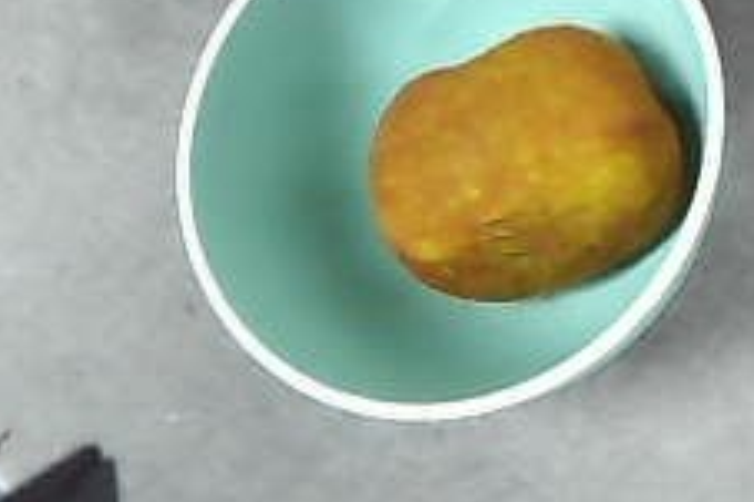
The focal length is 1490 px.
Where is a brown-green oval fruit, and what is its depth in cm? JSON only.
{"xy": [526, 167], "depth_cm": 29.9}
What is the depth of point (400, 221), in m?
0.310
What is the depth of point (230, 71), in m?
0.338
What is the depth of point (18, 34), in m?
0.419
